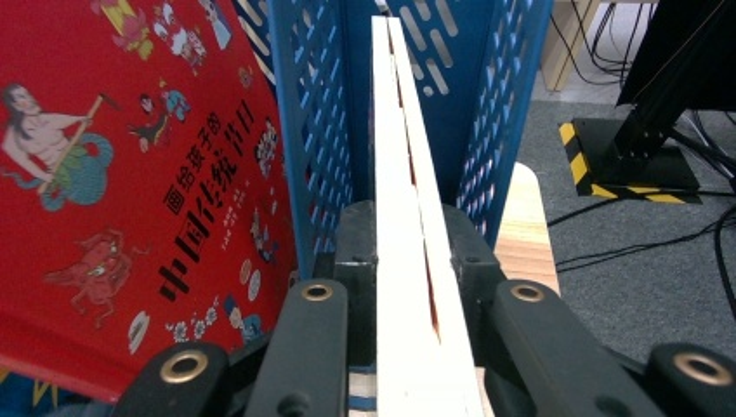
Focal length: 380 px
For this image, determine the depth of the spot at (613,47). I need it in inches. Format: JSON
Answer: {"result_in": 54.4}
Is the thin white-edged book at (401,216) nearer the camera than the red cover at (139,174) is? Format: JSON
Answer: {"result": true}
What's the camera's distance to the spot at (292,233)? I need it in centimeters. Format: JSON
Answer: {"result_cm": 24.8}
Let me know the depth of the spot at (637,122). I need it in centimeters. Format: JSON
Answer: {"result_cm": 108.8}
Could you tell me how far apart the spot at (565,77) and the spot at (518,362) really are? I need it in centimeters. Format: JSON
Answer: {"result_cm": 161.1}
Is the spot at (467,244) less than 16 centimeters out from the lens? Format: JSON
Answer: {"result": true}
